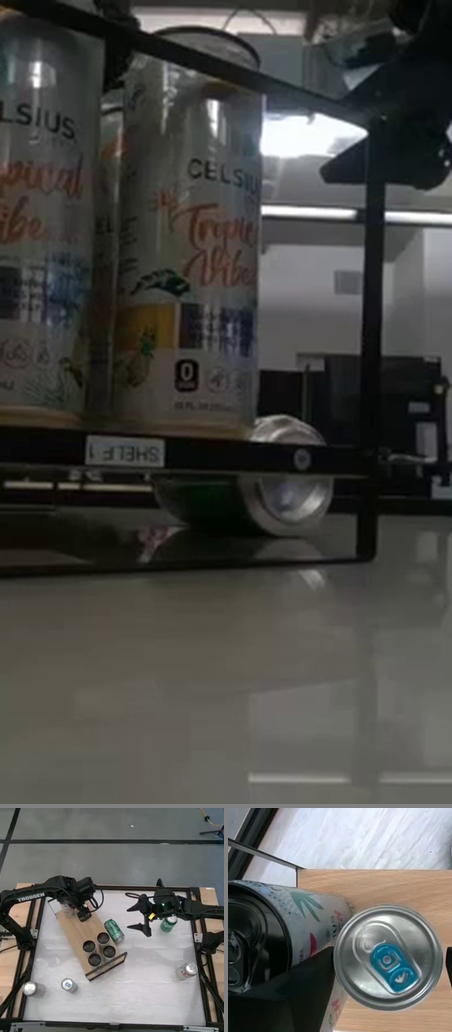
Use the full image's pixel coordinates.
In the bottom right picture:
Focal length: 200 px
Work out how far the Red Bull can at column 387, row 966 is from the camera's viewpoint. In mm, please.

93 millimeters

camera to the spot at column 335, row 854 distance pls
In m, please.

0.276 meters

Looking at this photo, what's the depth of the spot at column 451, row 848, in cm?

23.0 centimeters

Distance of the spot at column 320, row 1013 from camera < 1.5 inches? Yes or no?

no

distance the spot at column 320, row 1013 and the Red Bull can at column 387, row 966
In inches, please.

1.4 inches

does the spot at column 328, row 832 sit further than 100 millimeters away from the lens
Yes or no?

yes

